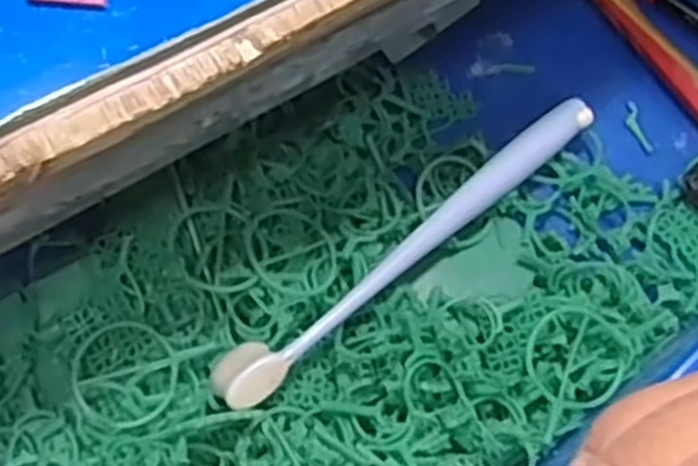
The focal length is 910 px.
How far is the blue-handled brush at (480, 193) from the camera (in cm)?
33.9
